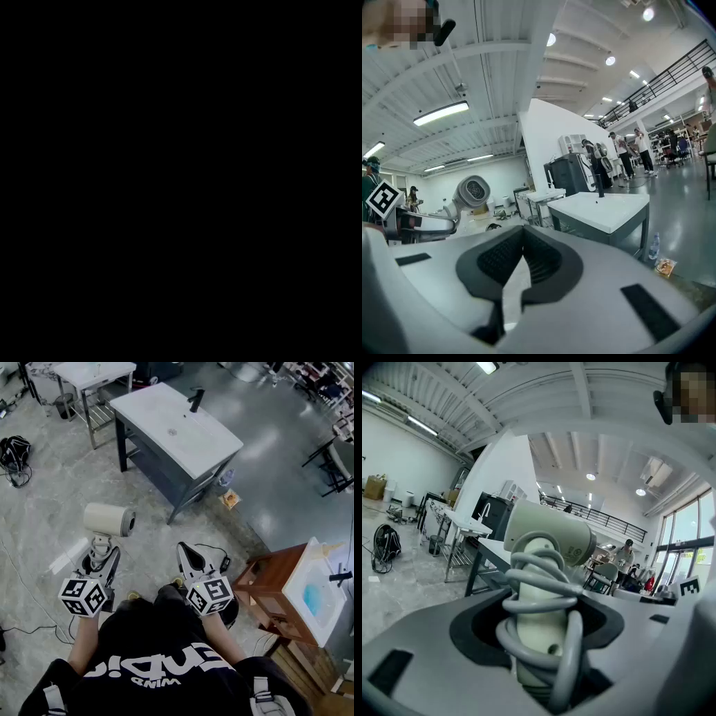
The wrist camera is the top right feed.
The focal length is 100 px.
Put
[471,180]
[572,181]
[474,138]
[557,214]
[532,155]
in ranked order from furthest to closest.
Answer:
1. [474,138]
2. [532,155]
3. [572,181]
4. [557,214]
5. [471,180]

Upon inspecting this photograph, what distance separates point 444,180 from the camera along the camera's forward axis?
4035mm

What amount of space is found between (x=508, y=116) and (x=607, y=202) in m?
2.924

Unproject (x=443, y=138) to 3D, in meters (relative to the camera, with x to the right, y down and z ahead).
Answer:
(-2.574, -1.050, 2.046)

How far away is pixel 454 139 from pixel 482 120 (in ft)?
4.284

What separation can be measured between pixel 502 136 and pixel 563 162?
2773 millimetres

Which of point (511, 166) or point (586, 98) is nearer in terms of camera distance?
point (511, 166)

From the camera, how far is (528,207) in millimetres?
2130

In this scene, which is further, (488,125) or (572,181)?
(488,125)

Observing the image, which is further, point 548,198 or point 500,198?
point 500,198

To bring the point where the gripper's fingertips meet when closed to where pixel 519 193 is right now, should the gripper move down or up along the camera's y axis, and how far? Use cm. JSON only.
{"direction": "down", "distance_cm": 35.4}

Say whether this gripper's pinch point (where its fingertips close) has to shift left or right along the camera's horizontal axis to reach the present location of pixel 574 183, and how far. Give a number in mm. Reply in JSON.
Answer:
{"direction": "right", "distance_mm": 650}

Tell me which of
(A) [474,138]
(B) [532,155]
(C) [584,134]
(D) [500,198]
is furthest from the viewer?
(D) [500,198]

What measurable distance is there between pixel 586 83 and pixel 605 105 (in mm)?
2959

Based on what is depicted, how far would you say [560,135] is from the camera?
3.383 meters

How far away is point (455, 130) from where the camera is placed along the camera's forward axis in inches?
82.02

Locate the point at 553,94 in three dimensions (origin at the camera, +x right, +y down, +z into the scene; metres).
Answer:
(1.106, -5.563, 6.055)

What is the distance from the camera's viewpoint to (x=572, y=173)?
6.026ft

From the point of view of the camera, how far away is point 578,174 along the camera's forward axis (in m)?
1.876

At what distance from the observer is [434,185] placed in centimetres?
381.5

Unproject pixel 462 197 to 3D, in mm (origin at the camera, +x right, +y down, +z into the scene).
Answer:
(-145, 40, 167)

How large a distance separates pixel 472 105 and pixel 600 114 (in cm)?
963.6

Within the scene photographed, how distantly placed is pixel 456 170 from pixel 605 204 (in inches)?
231.18

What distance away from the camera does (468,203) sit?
0.174m

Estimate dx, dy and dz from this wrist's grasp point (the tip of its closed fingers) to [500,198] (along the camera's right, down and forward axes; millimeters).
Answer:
(-1924, 1025, 4850)

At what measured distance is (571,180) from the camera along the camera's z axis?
184.1 centimetres

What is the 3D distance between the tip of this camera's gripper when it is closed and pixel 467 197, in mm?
136
